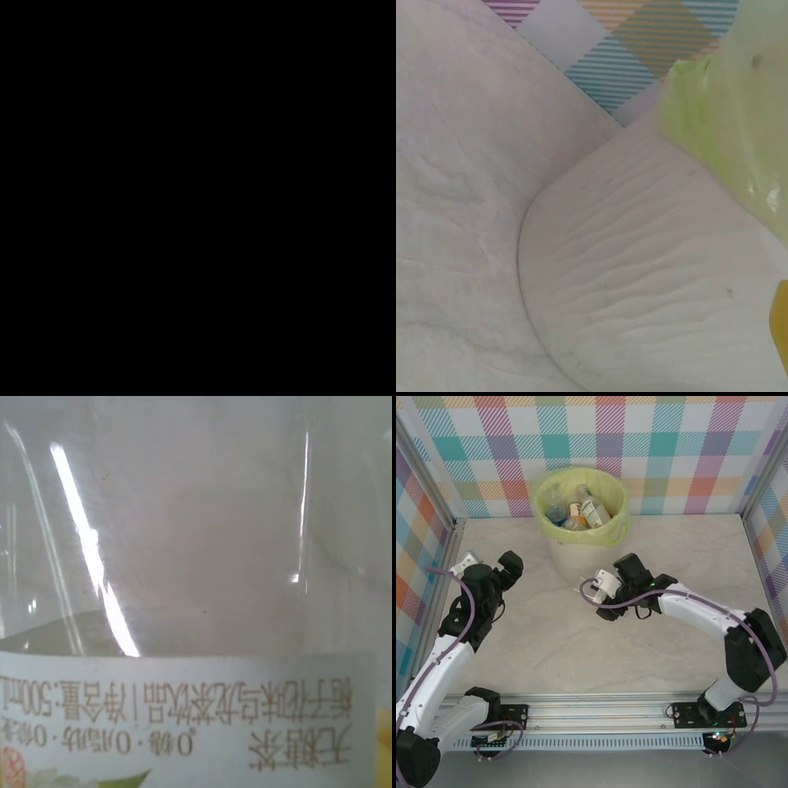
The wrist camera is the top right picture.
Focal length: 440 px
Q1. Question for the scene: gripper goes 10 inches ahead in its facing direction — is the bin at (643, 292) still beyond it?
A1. No

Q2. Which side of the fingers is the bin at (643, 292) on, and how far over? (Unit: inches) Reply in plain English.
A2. Estimate: 2.4 inches right.

